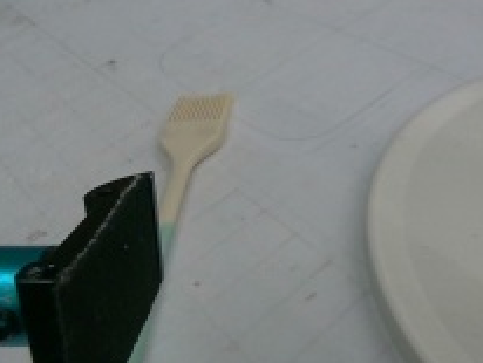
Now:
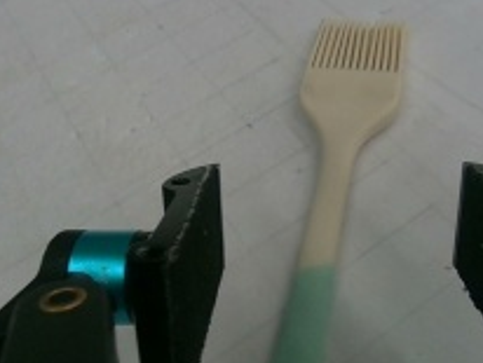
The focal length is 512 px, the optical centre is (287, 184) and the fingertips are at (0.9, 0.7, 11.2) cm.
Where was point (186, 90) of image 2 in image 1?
[89, 145]
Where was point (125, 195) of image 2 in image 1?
[47, 208]
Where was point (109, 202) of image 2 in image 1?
[36, 213]
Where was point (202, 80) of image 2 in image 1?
[100, 139]
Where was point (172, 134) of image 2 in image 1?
[79, 171]
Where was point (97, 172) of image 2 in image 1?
[28, 198]
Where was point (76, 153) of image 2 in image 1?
[13, 189]
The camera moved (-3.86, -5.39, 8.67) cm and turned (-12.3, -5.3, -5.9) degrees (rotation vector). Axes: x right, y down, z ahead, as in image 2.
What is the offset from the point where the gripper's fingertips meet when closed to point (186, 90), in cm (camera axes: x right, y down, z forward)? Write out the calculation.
Same point in image 1: (89, 145)
Lens distortion: small
With the camera's turn undone = (89, 145) rotated by (12.3, 5.3, 5.9) degrees = (145, 16)
Parallax in y = 16 − 90 = -74 px
Pixels from centre = 16 − 184 = -168 px
Depth = (focal length × move down − pixels from centre × move ahead) / parallax = (512 × (-5.39) − (-168) × 8.67) / (-74) = (-2759.68 − (-1456.56)) / (-74) = -1303.12 / (-74) = 17.6 cm
Right of the camera = (x − centre x) × depth / focal length = (186 − 287) × 17.6 / 512 = -3.5 cm
Down from the camera = (y − centre y) × depth / focal length = (90 − 184) × 17.6 / 512 = -3.2 cm
Offset = (right, down, depth) − fingertips = (-3.5, -3.2, 17.6) − (0.9, 0.7, 11.2) = (-4.4, -3.9, 6.4) cm
If I closed now, would that point be between the fingertips? no
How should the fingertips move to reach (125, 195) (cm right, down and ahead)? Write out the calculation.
Same point in image 1: (47, 208)
Lens distortion: small
With the camera's turn undone = (47, 208) rotated by (12.3, 5.3, 5.9) degrees = (103, 76)
Parallax in y = 76 − 195 = -119 px
Pixels from centre = 76 − 184 = -108 px
Depth = (focal length × move down − pixels from centre × move ahead) / parallax = (512 × (-5.39) − (-108) × 8.67) / (-119) = (-2759.68 − (-936.36)) / (-119) = -1823.32 / (-119) = 15.3 cm
Right of the camera = (x − centre x) × depth / focal length = (125 − 287) × 15.3 / 512 = -4.8 cm
Down from the camera = (y − centre y) × depth / focal length = (195 − 184) × 15.3 / 512 = 0.3 cm
Offset = (right, down, depth) − fingertips = (-4.8, 0.3, 15.3) − (0.9, 0.7, 11.2) = (-5.7, -0.4, 4.1) cm
If I closed now, would that point be between the fingertips? no
